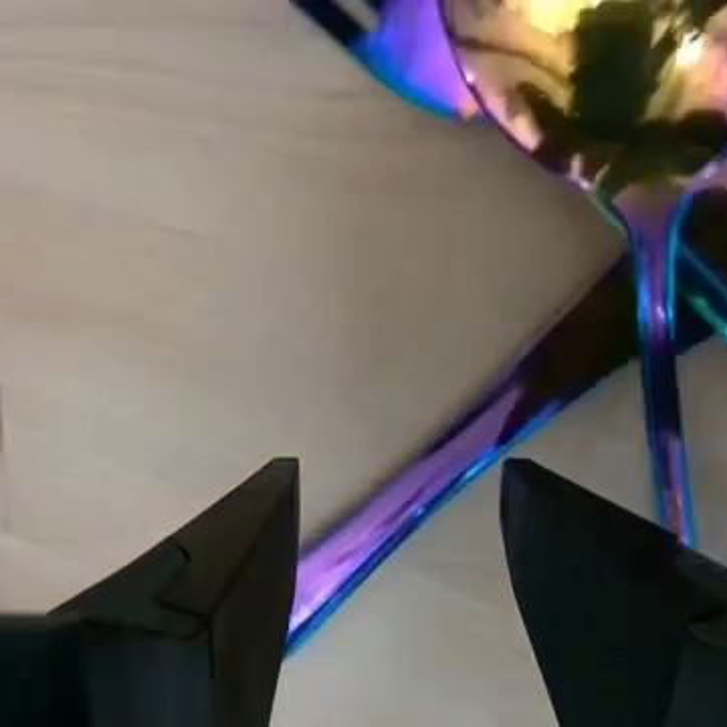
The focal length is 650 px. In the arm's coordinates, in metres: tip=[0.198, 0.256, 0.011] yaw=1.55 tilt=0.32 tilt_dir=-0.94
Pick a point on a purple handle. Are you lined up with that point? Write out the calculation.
Purple handle: pixel (499, 427)
Going straight down, the gripper lands at: (416, 431)
Error right in the picture ~ 0.014 m
Error up in the picture ~ 0.004 m
Picture right, in the arm's axes = (cos(yaw), sin(yaw)) = (cos(1.55), sin(1.55)) = (0.021, 1.000)
Picture up, in the arm's axes = (-sin(yaw), cos(yaw)) = (-1.000, 0.021)
Move = error right * picture right + error up * picture up = 0.014 * (0.021, 1.000) + 0.004 * (-1.000, 0.021) = (-0.004, 0.014) m
Goal = tip + move = (0.198, 0.256) + (-0.004, 0.014) = (0.194, 0.270) m
Distance to move = sqrt((-0.004)**2 + 0.014**2) = 0.015 m
Lined up (within 0.02 m)? 0.015 < 0.02, so yes
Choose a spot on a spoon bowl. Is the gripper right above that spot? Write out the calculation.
Spoon bowl: pixel (610, 83)
Going straight down, the gripper lands at: (416, 431)
Error right in the picture ~ 0.021 m
Error up in the picture ~ 0.060 m
Picture right, in the arm's axes = (cos(yaw), sin(yaw)) = (cos(1.55), sin(1.55)) = (0.021, 1.000)
Picture up, in the arm's axes = (-sin(yaw), cos(yaw)) = (-1.000, 0.021)
Move = error right * picture right + error up * picture up = 0.021 * (0.021, 1.000) + 0.060 * (-1.000, 0.021) = (-0.060, 0.022) m
Goal = tip + move = (0.198, 0.256) + (-0.060, 0.022) = (0.138, 0.278) m
Distance to move = sqrt((-0.060)**2 + 0.022**2) = 0.064 m
Lined up (within 0.02 m)? 0.064 >= 0.02, so no
